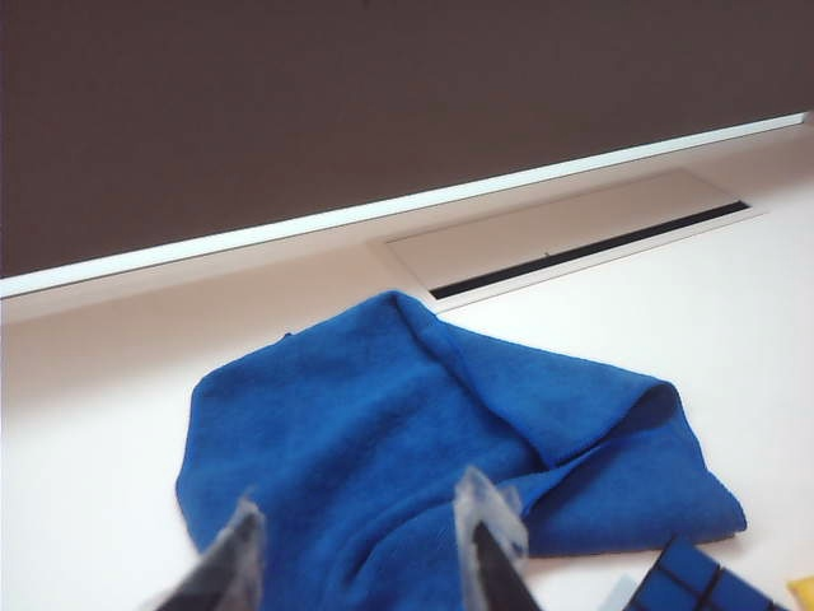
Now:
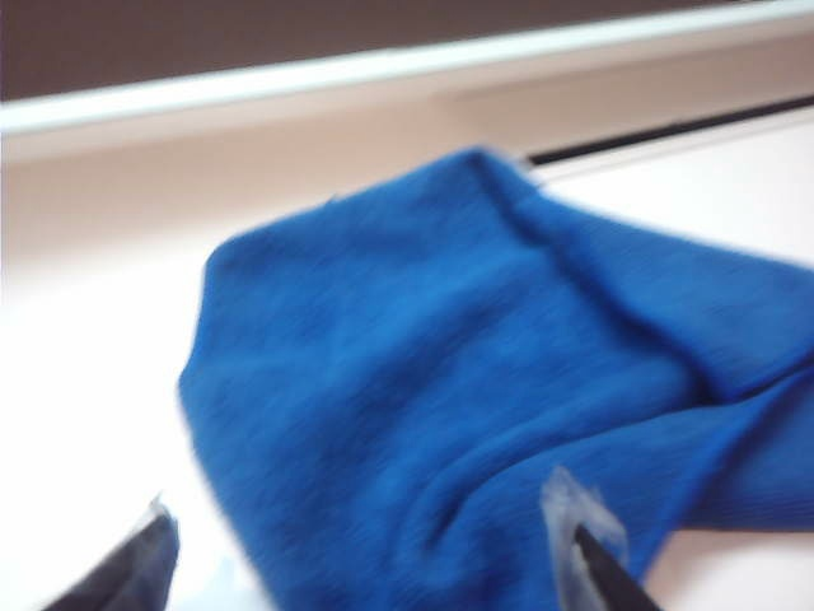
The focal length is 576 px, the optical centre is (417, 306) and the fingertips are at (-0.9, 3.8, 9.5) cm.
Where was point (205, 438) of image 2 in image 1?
[196, 523]
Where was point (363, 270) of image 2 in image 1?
[310, 390]
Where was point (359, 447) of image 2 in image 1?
[304, 520]
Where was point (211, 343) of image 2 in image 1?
[198, 453]
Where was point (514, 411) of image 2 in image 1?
[410, 486]
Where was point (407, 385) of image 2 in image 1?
[338, 474]
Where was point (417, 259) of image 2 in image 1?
[349, 377]
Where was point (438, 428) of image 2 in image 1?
[359, 503]
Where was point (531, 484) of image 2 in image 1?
[415, 534]
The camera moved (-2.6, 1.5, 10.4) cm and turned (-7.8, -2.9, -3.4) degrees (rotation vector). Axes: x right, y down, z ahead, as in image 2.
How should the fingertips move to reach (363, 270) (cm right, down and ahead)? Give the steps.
Match in image 1: (310, 390)
Lens distortion: small
Corrected for the turn = (310, 390) rotated by (7.8, 2.9, 3.4) degrees = (338, 305)
Parallax in y = 305 - 270 = 35 px
Pixels from centre = 305 - 306 = -1 px
Depth = (focal length · move down - pixels from centre · move ahead) / parallax = (576 · 1.5 - (-1) · 10.4) / 35 = (864 - (-10.4)) / 35 = 874.4 / 35 = 25.0 cm
Right of the camera = (x - centre x) · depth / focal length = (363 - 417) · 25.0 / 576 = -2.3 cm
Down from the camera = (y - centre y) · depth / focal length = (270 - 306) · 25.0 / 576 = -1.6 cm
From the fingertips = (right, down, depth) - fingertips = (-2.3, -1.6, 25.0) - (-0.9, 3.8, 9.5) = (-1.4, -5.4, 15.5) cm
Would closing now pinch that exact spot? no
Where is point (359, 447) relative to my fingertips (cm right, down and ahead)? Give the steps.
Match in image 1: (304, 520)
Lens distortion: small
Corrected for the turn = (304, 520) rotated by (7.8, 2.9, 3.4) degrees = (328, 427)
Parallax in x = 328 - 359 = -31 px
Pixels from centre = 328 - 417 = -89 px
Depth = (focal length · move right - pixels from centre · move ahead) / parallax = (576 · (-2.6) - (-89) · 10.4) / (-31) = (-1497.6 - (-925.6)) / (-31) = -572 / (-31) = 18.5 cm
Right of the camera = (x - centre x) · depth / focal length = (359 - 417) · 18.5 / 576 = -1.9 cm
Down from the camera = (y - centre y) · depth / focal length = (447 - 306) · 18.5 / 576 = 4.5 cm
From the fingertips = (right, down, depth) - fingertips = (-1.9, 4.5, 18.5) - (-0.9, 3.8, 9.5) = (-1.0, 0.7, 9.0) cm
Would closing now pinch that exact spot? no
